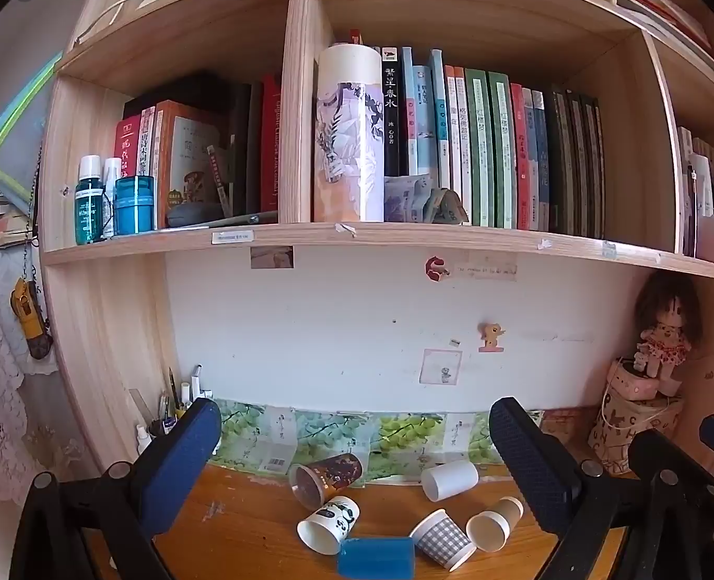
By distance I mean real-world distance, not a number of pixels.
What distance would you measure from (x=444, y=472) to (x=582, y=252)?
42.9 cm

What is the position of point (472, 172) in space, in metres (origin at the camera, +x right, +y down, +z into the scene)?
(0.139, -0.143, 0.352)

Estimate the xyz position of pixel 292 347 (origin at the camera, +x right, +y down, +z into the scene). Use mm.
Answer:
(-120, 108, 586)

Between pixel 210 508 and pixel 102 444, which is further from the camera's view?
pixel 210 508

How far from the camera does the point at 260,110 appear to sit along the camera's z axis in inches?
14.28

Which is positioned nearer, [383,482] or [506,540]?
[506,540]

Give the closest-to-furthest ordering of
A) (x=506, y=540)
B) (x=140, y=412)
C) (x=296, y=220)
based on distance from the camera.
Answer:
(x=296, y=220) → (x=506, y=540) → (x=140, y=412)

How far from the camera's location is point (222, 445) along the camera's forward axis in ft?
1.977

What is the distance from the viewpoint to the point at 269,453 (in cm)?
59.4

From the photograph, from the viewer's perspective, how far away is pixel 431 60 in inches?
12.64

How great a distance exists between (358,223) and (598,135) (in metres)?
0.383

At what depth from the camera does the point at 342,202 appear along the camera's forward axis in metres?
0.258

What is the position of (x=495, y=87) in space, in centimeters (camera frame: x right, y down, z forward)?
(17.7, -26.2, 32.4)

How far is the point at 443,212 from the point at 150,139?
1.439 ft

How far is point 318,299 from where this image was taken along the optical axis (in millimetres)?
563

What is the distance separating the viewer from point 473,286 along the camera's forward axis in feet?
1.746

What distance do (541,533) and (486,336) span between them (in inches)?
14.76

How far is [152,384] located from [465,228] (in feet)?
2.000

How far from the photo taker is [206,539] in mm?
350

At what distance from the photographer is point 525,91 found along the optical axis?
327 mm

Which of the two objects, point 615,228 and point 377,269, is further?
point 377,269

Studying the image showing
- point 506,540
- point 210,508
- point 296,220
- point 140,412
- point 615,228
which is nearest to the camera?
point 296,220

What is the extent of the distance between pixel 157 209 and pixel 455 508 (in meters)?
0.681
